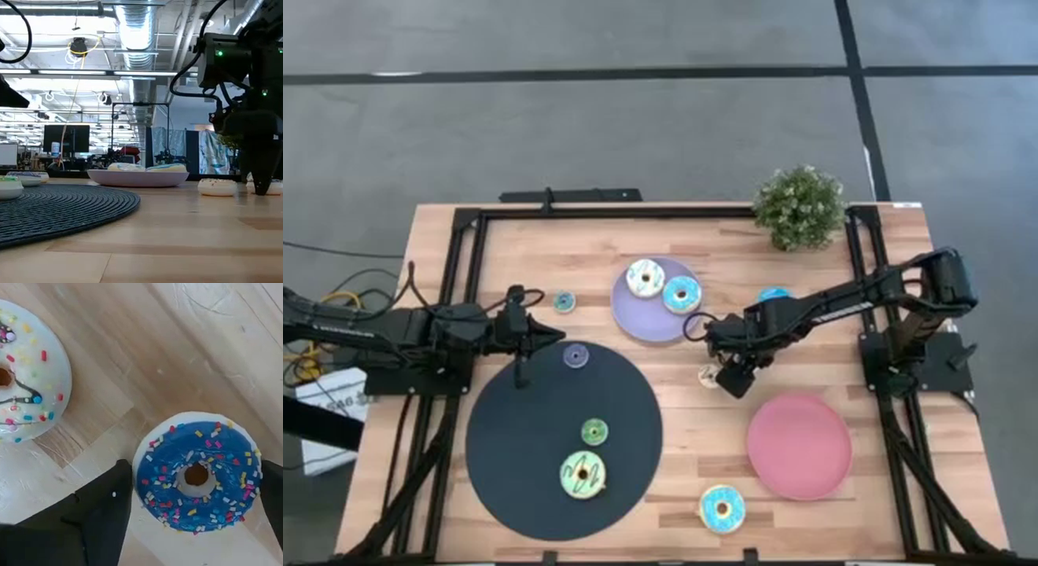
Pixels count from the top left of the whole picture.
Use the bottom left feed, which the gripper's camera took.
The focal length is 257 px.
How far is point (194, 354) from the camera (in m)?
0.093
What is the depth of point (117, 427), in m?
0.102
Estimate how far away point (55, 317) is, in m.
0.091
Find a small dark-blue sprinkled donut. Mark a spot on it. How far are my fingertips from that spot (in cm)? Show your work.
Where the fingertips would meet: at (196, 470), depth ≈ 10.9 cm
Small dark-blue sprinkled donut: at (214, 453), depth ≈ 8.2 cm
Ahead = object depth - fingertip depth = 8.2 - 10.9 = -2.7 cm
Right of the fingertips ≈ 0.3 cm
Down from the fingertips ≈ -1.0 cm
Total distance = sqrt(ahead^2 + right^2 + down^2) = sqrt((-2.7)^2 + 0.3^2 + (-1.0)^2) = 2.9 cm
